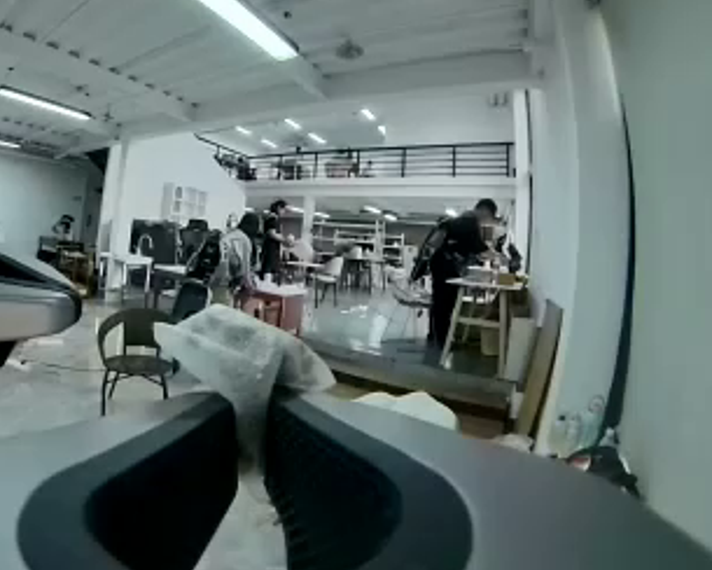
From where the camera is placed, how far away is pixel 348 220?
252.48 inches

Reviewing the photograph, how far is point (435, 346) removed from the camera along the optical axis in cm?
378.0

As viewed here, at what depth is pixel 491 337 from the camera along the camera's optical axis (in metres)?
3.709

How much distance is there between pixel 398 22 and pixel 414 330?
325.0 centimetres

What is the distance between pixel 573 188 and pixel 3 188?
22.856ft

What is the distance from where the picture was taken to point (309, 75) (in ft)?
9.443

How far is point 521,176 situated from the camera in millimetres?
6829

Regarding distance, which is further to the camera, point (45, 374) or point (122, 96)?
point (122, 96)

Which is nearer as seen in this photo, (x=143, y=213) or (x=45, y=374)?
(x=45, y=374)

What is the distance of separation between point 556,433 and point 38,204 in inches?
266.60

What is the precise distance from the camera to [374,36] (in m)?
2.460

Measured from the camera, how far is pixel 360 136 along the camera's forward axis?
5.979m

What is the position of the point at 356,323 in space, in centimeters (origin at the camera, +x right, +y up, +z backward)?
(0.7, -49.3, -464.2)

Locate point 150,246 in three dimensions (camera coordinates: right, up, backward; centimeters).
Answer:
(-296.5, 49.6, -455.4)

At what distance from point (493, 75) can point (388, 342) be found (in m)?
2.730

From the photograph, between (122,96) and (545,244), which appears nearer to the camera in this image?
(545,244)

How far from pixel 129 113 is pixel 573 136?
5.054 m

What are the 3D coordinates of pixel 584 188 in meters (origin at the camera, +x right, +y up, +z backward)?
(1.148, 0.426, -1.654)

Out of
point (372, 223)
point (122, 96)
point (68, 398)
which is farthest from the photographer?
point (372, 223)

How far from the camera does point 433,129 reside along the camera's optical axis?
6751 millimetres

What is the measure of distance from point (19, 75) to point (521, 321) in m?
5.841

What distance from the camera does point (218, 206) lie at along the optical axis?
207.74 inches

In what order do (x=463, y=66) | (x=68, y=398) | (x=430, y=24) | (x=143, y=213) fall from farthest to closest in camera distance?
(x=143, y=213)
(x=463, y=66)
(x=430, y=24)
(x=68, y=398)
